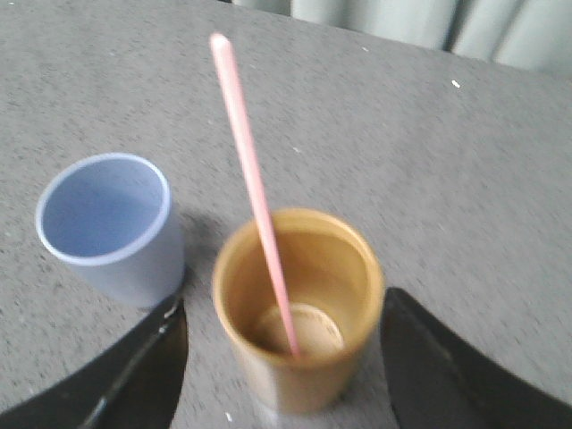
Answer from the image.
How far back from the lens is point (203,356)? Use centimetres. Leave out the unit.
31.8

Estimate the distance from the camera to point (95,148). Use centimetres. Leave out the unit.
43.2

Next: point (303,251) or point (458,401), which is closer to the camera?
point (458,401)

What's the distance to point (79,228) from the camera position? Use centimetres. Leave out the unit.
29.6

For point (81,229) and point (222,131), whose distance to the camera is larger?
point (222,131)

